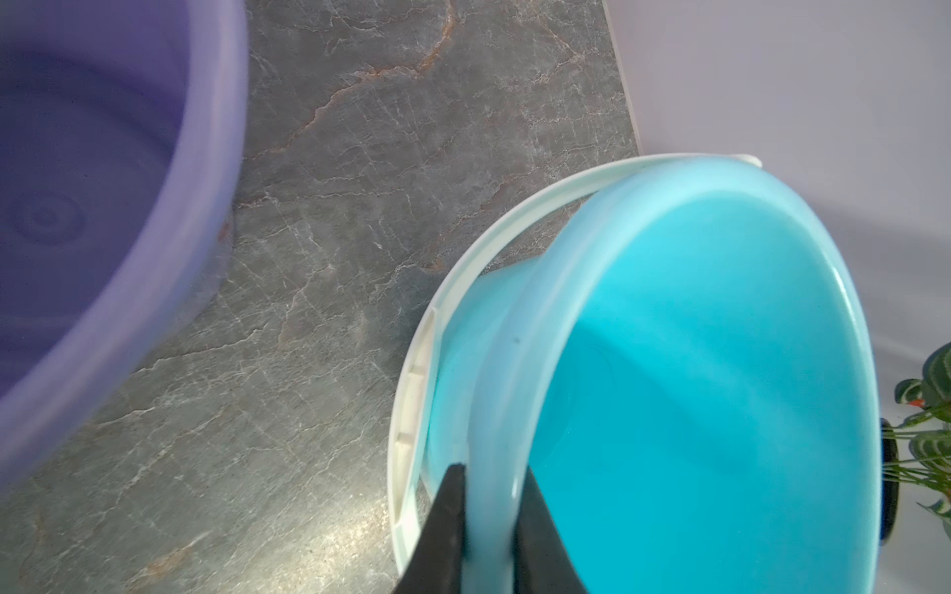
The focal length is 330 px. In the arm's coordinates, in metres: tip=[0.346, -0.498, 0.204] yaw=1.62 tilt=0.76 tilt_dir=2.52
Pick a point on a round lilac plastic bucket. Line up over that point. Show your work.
Round lilac plastic bucket: at (102, 179)
Where the gripper would land: (359, 388)
Offset right in the picture ~ -0.143 m
Offset up in the picture ~ 0.121 m
Picture right, in the arm's axes = (cos(yaw), sin(yaw)) = (cos(1.62), sin(1.62)) = (-0.049, 0.999)
Picture up, in the arm's axes = (-sin(yaw), cos(yaw)) = (-0.999, -0.049)
Move = offset right * picture right + offset up * picture up = -0.143 * (-0.049, 0.999) + 0.121 * (-0.999, -0.049) = (-0.114, -0.149) m
Target = tip + move = (0.346, -0.498) + (-0.114, -0.149) = (0.232, -0.647) m
Distance to move = sqrt((-0.114)**2 + (-0.149)**2) = 0.188 m
Lined up to begin with (within 0.02 m)? 0.188 >= 0.02, so no
